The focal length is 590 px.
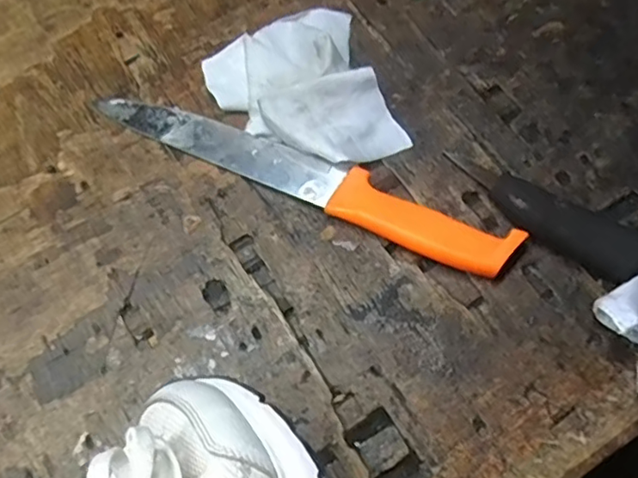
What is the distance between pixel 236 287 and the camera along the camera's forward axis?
14.17 inches

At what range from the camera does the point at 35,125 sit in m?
0.406

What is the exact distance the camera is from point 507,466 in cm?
31.9

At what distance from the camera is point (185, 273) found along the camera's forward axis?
0.364 meters

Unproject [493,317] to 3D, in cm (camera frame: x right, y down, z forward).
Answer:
(10.3, 4.7, 34.9)

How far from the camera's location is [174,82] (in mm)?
418

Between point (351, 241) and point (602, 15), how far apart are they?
0.855ft

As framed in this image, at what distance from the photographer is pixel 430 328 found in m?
0.347

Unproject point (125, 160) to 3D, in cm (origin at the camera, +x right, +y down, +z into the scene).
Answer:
(-13.0, -5.3, 39.5)

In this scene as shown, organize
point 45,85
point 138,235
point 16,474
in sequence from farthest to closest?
point 45,85, point 138,235, point 16,474

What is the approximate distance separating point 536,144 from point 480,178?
49 millimetres

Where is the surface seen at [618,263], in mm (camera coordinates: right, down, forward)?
(177, 14, 347)

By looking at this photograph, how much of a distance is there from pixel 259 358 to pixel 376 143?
0.160 m

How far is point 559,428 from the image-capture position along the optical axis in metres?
0.326

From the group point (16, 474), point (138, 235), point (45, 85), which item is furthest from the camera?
point (45, 85)

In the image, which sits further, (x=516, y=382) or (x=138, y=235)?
(x=138, y=235)

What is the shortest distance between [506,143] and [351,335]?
167 mm

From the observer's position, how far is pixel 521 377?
0.335 m

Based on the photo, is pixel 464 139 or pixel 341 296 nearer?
pixel 341 296

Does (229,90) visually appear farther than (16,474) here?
Yes

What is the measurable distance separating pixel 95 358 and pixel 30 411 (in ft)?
0.145

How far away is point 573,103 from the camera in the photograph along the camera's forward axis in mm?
405

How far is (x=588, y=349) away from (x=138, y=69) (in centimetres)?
35.1
